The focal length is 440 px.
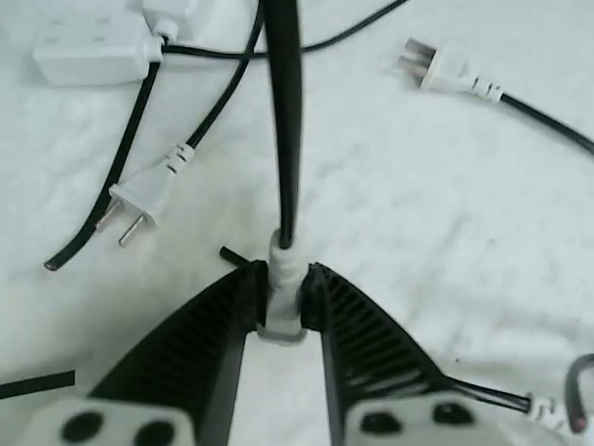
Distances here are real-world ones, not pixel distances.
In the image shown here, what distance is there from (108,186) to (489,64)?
7.97 inches

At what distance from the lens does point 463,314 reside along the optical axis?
18.4 centimetres

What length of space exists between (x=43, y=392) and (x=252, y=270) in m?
0.103

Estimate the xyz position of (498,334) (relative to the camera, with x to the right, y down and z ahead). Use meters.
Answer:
(0.083, 0.046, 0.181)

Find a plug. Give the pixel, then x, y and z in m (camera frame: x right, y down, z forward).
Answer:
[280, 278], at (-0.005, 0.016, 0.126)

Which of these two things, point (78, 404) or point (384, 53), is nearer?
point (78, 404)

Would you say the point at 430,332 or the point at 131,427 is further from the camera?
the point at 430,332

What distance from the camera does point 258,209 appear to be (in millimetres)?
199

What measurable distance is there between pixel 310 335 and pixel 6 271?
127 mm

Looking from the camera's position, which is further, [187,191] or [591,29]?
[591,29]

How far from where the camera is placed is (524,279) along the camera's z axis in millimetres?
191

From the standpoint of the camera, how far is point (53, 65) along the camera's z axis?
21.0 cm

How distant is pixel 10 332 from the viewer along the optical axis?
0.575 feet

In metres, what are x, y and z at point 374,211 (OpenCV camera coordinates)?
(0.036, -0.005, 0.201)

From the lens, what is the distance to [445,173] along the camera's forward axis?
0.686 feet

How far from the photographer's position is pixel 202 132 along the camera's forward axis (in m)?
0.210

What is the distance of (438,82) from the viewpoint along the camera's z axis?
0.226m

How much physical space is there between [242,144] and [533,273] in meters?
0.144
